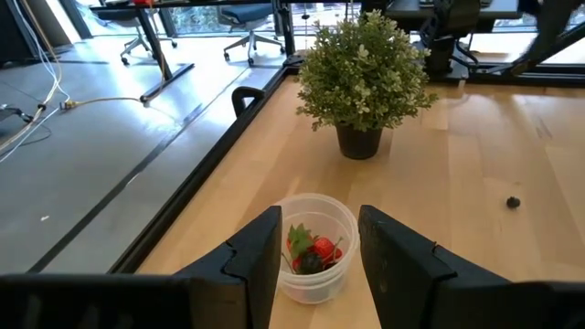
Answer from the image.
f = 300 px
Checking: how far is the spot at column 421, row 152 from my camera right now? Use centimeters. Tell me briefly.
49.6 cm, roughly.

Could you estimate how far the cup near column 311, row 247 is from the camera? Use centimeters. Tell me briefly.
The depth is 34.1 cm.

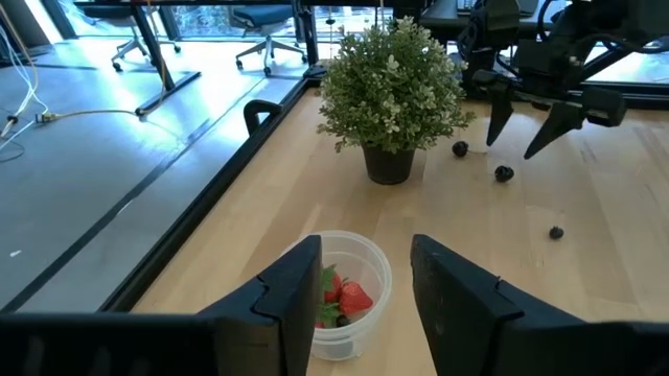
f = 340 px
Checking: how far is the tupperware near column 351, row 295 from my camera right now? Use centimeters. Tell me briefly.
33.3 cm, roughly.

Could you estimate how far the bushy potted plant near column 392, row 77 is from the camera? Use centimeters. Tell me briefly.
The depth is 37.7 cm.

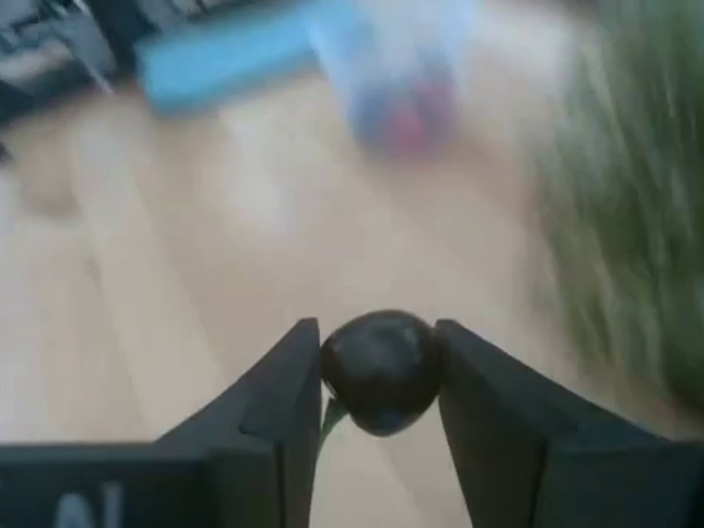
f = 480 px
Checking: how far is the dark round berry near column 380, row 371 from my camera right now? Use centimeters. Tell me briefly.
10.1 cm, roughly.

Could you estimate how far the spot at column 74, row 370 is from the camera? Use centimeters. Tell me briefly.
The depth is 27.9 cm.

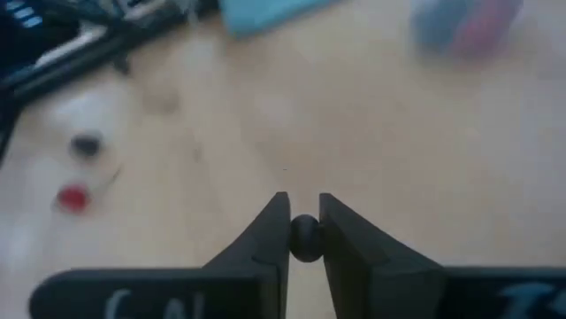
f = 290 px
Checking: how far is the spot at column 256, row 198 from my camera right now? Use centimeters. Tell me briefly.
20.5 cm, roughly.

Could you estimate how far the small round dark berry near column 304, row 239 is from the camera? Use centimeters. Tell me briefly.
The depth is 9.4 cm.

